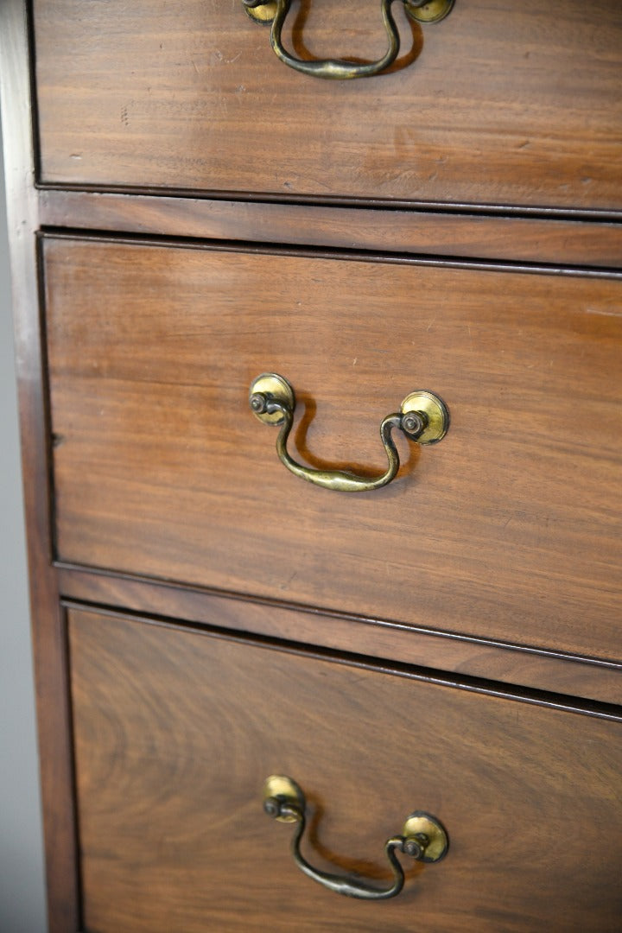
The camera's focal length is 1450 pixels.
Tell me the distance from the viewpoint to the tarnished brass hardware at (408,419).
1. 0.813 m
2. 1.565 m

1.

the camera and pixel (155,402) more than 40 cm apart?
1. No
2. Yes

2.

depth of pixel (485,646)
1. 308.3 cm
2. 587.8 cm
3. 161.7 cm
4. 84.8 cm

4.

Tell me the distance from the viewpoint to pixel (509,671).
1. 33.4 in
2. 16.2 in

1.

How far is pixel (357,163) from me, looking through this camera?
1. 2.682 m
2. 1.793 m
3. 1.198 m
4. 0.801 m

4.

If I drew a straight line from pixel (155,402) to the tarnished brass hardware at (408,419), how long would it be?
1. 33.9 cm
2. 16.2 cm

2.

